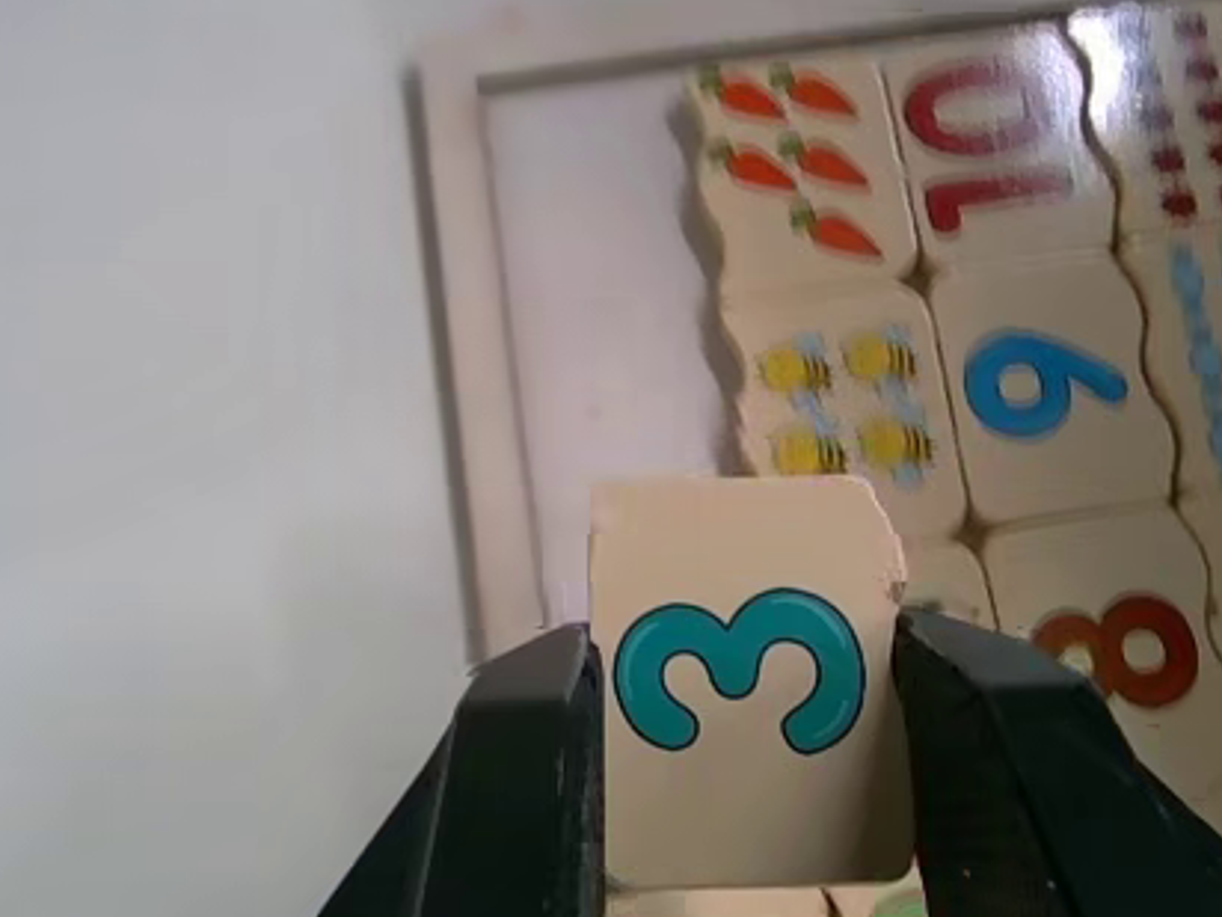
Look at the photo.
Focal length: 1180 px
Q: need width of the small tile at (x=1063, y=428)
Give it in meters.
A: 0.026m
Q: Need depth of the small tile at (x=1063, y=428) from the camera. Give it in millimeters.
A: 154mm
